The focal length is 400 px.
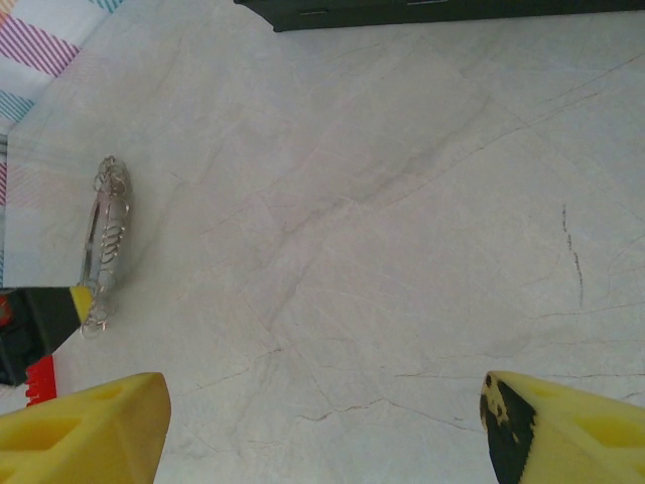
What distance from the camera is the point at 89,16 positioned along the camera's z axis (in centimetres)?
50.3

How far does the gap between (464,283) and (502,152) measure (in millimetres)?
68

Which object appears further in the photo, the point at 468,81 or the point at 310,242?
the point at 310,242

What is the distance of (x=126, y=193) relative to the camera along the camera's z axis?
16.61 inches

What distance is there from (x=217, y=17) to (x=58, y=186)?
1.170 feet

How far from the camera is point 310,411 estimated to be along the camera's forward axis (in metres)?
0.26

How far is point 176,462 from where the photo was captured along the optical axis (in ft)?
1.10

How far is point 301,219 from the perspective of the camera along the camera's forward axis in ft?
0.90

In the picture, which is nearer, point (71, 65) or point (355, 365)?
point (355, 365)

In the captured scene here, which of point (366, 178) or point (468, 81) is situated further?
point (366, 178)

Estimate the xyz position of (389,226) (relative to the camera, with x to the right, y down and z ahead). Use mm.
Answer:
(42, -10, 232)

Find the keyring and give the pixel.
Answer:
(106,237)

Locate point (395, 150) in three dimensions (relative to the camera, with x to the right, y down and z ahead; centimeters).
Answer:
(4.6, -5.5, 23.3)

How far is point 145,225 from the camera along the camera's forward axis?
0.40 meters

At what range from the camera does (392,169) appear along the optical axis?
9.18 inches

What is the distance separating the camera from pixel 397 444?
0.713 feet

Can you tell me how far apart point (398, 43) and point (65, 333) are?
339mm

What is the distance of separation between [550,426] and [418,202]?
166 millimetres
